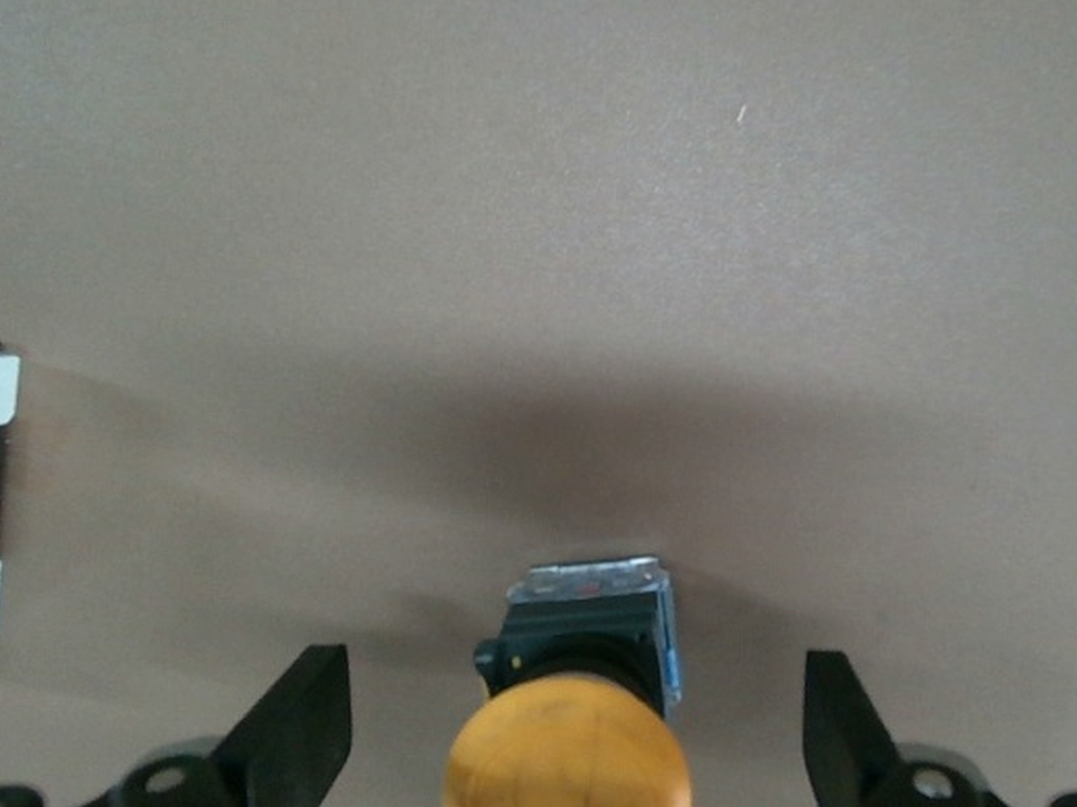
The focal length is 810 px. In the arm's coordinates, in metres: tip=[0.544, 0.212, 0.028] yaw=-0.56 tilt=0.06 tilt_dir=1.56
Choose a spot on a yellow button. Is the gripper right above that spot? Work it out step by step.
Yellow button: pixel (565, 783)
Spot straight below the gripper: (585, 673)
Gap right in the image ≈ 0.001 m
Gap up in the image ≈ 0.001 m
Image right, in the arm's axes = (cos(yaw), sin(yaw)) = (cos(-0.56), sin(-0.56)) = (0.847, -0.531)
Image up, in the arm's axes = (-sin(yaw), cos(yaw)) = (0.531, 0.847)
Move = gap right × image right + gap up × image up = 0.001 × (0.847, -0.531) + 0.001 × (0.531, 0.847) = (0.001, 0.000) m
Target = tip + move = (0.544, 0.212) + (0.001, 0.000) = (0.545, 0.212) m
Length of the move = √(0.001² + 0.000²) = 0.001 m
Lined up (within 0.02 m)? 0.001 < 0.02, so yes
